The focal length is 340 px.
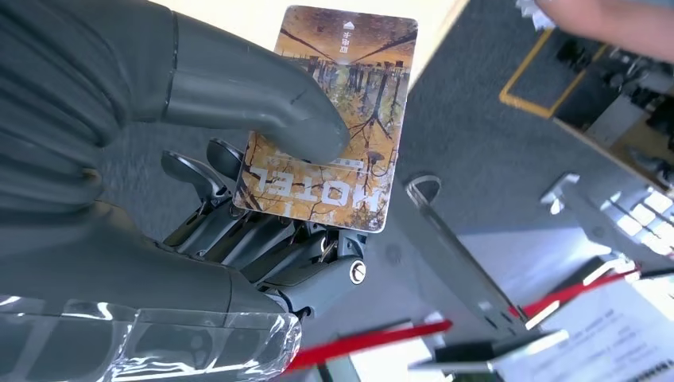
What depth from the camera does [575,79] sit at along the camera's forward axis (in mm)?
1717

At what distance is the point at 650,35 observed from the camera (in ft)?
1.76

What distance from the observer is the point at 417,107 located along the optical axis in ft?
4.73

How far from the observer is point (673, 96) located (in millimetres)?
1288

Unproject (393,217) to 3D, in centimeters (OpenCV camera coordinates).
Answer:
(22.4, 8.6, 133.9)

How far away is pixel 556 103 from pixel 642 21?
1.44 meters

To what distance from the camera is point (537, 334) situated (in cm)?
109.6

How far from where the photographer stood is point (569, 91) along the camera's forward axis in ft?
5.76

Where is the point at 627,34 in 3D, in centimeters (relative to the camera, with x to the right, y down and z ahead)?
(47.6, -26.3, 55.4)

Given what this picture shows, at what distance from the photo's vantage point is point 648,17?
1.749ft

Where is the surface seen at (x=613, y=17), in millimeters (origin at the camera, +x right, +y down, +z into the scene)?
(454, -291, 554)

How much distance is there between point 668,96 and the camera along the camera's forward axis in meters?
1.30

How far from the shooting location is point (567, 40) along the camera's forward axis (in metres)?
1.53
